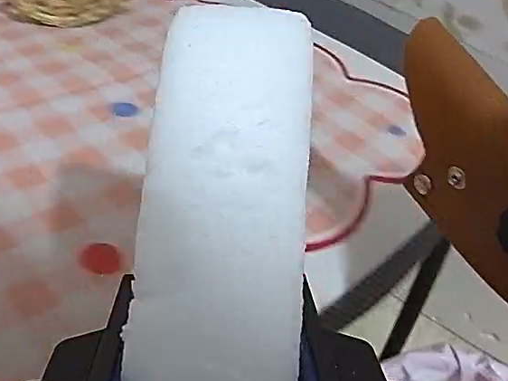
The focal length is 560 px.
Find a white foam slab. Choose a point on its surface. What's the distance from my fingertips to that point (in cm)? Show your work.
Where the fingertips would meet: at (208, 301), depth: about 13.1 cm
White foam slab: at (229, 227), depth: about 9.9 cm
Forward = object depth - fingertip depth = 9.9 - 13.1 = -3.2 cm
Right of the fingertips: about 0.4 cm
Down from the fingertips: about -2.2 cm
Total distance = sqrt(forward^2 + right^2 + down^2) = sqrt((-3.2)^2 + 0.4^2 + (-2.2)^2) = 3.9 cm
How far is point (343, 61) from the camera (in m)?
0.353
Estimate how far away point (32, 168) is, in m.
0.232
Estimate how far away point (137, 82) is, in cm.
30.8
